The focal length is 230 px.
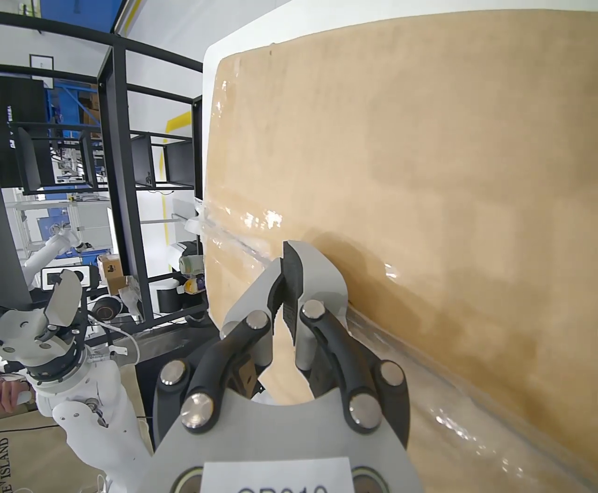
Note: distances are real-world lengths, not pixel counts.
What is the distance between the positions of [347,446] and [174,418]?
0.046 m

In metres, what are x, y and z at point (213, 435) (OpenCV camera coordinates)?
(-0.021, 0.048, 0.057)

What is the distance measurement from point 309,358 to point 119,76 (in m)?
0.723

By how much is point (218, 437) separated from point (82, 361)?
37.5cm

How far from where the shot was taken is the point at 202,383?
61mm

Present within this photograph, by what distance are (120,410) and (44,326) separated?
0.209 m

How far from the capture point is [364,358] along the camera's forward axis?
6.9 centimetres

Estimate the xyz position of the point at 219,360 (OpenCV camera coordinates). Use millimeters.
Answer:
(-22, 33, 67)

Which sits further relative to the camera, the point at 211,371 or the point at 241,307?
the point at 241,307

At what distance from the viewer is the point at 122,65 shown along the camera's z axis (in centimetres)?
48.5

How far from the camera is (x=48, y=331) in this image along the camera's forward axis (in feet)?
0.769

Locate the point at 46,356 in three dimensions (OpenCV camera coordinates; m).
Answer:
(-0.290, 0.124, 0.244)

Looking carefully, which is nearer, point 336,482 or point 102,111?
point 336,482

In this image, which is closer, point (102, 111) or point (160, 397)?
point (160, 397)

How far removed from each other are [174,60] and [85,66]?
3.202 metres

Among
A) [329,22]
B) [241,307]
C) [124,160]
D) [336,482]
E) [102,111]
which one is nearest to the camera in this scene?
[336,482]

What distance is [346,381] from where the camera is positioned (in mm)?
62

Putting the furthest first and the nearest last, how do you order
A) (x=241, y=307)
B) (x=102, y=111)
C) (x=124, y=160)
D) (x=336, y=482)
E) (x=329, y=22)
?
1. (x=102, y=111)
2. (x=124, y=160)
3. (x=329, y=22)
4. (x=241, y=307)
5. (x=336, y=482)

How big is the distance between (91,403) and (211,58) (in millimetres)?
644

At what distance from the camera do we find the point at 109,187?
76.2 centimetres

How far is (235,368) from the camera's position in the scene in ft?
0.230

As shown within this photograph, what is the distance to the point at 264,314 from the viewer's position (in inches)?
3.24

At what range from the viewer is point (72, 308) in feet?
0.785
